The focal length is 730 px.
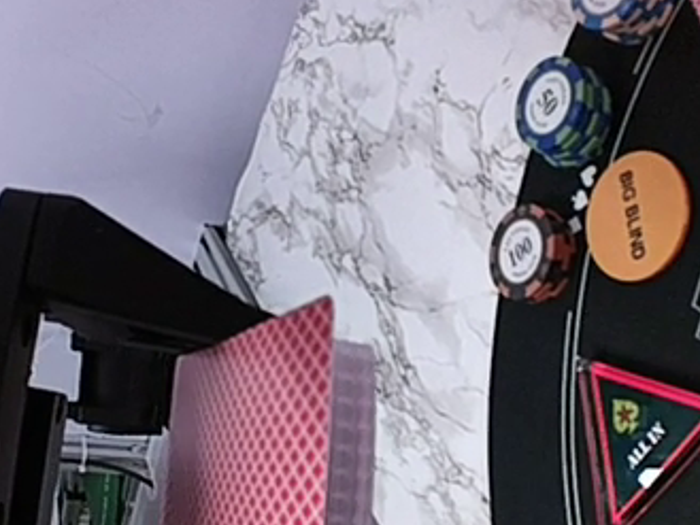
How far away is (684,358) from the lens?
234 millimetres

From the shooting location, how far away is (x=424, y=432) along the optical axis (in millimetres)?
363

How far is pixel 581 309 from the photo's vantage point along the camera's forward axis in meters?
0.281

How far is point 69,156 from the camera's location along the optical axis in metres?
0.664

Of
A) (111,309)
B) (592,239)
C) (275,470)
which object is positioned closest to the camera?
(275,470)

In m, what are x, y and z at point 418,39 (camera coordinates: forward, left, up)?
(0.427, -0.042, 0.134)

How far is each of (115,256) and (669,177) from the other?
0.196m

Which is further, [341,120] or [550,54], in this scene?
[341,120]

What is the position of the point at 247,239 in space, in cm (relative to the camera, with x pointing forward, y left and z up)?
(62.5, 8.7, 2.0)

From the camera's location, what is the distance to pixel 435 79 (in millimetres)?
405

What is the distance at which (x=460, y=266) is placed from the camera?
0.359 metres

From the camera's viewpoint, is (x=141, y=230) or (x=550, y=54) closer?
(x=550, y=54)

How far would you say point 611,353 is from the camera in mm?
264

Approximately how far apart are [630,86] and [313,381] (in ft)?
0.723

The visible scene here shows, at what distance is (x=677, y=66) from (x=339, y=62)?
0.303m

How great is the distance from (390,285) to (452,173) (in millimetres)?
75

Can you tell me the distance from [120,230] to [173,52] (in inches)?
21.37

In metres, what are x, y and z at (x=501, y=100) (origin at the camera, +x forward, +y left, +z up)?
(0.350, -0.074, 0.079)

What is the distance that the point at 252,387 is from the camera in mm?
128

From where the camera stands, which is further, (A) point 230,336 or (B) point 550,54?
(B) point 550,54

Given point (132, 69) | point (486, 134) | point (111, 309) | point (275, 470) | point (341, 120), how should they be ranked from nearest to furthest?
point (275, 470), point (111, 309), point (486, 134), point (341, 120), point (132, 69)

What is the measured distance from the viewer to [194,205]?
2.417ft

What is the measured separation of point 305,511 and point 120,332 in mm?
71
